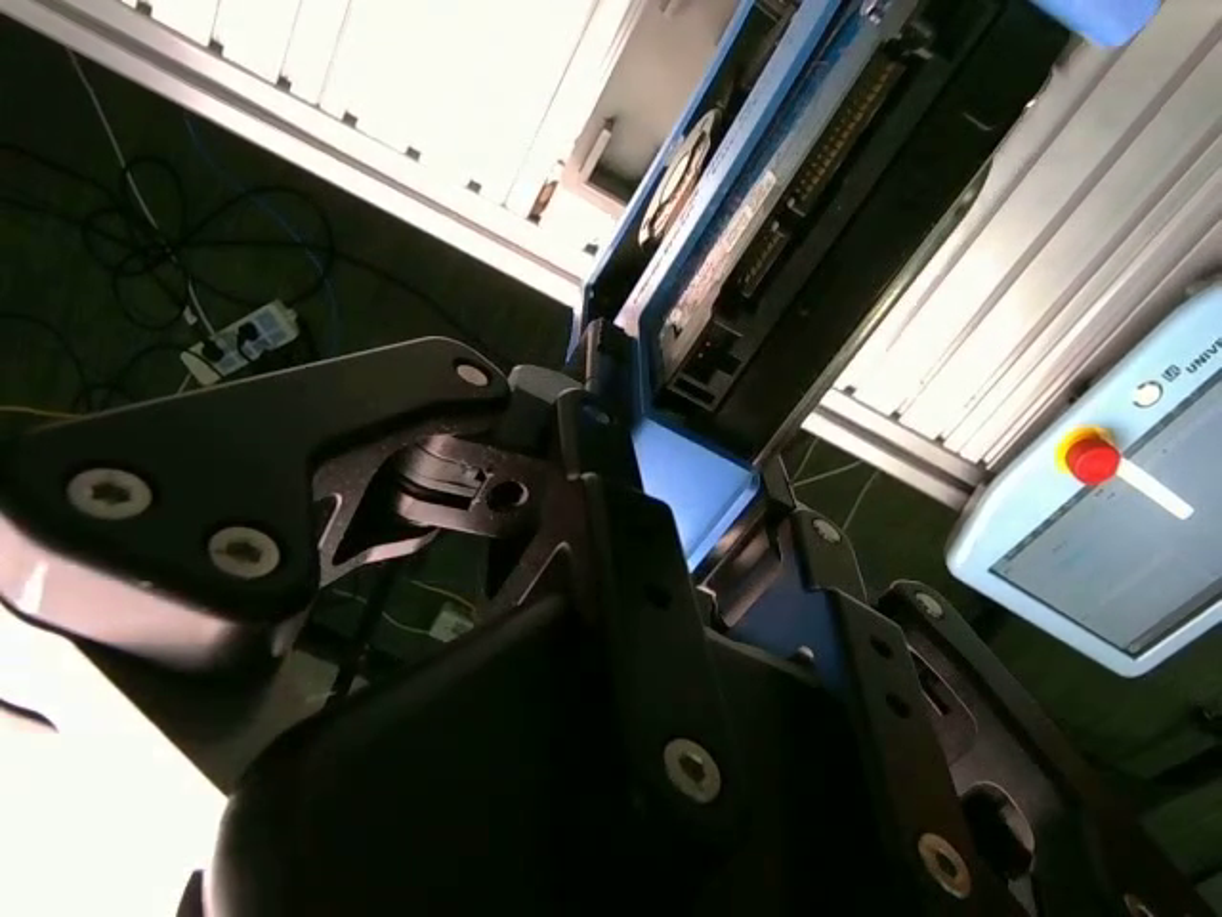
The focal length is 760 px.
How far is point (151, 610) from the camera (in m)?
0.064
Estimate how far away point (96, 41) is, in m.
0.415
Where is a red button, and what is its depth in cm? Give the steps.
Location: (1093, 459)
Endpoints: (1077, 443), (1111, 477)
Size in pixels = sqrt((1111 - 1077)**2 + (477 - 443)**2) = 48 px
Physical size ~ 3.0 cm
Depth = focal length * physical size / size in pixels = 760 * 3.0 / 48 = 47.5 cm
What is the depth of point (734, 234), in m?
0.132
